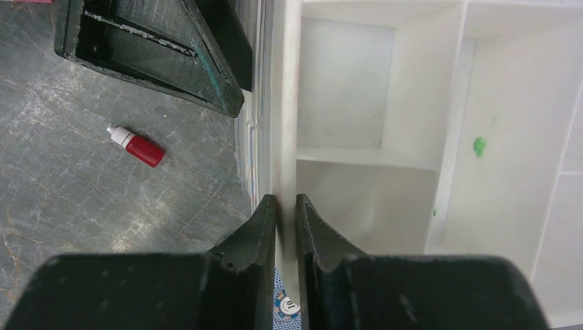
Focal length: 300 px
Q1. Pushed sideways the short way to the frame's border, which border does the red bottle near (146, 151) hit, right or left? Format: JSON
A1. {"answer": "left"}

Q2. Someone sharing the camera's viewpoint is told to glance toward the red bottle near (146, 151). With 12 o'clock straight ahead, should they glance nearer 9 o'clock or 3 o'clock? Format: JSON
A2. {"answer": "9 o'clock"}

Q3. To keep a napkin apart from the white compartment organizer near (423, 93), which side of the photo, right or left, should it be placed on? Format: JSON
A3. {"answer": "left"}

